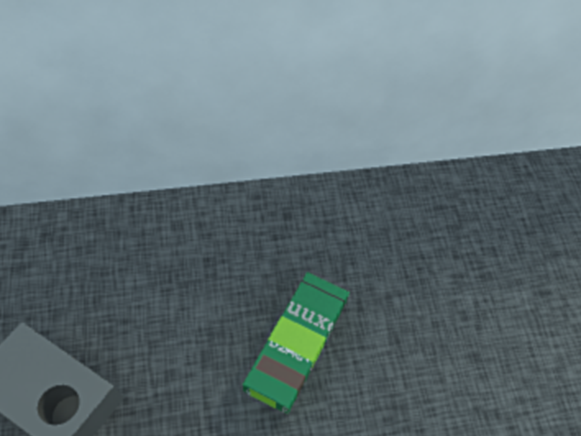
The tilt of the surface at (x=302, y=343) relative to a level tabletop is 0 deg.
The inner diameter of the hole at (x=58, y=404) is 1.1 in.
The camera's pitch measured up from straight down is 32 deg.
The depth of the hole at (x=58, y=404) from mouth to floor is 1.2 in.
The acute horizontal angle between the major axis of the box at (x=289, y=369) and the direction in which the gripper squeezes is 63 deg.
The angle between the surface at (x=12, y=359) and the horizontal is 0 deg.
